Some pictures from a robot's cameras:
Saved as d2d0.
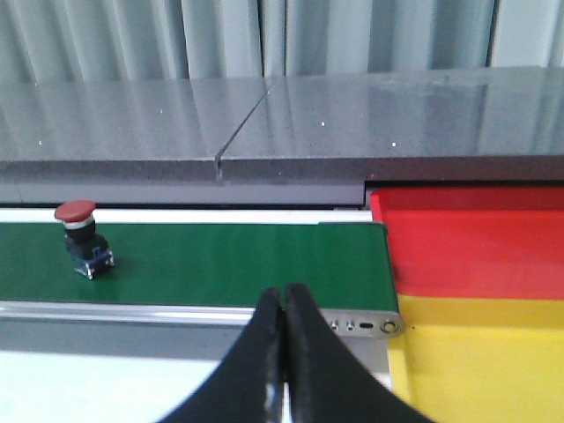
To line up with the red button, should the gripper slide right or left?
Left
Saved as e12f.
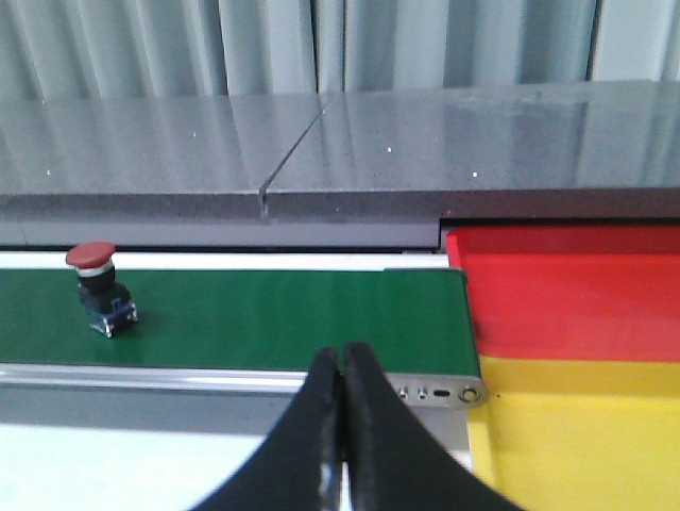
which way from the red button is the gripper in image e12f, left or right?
Right
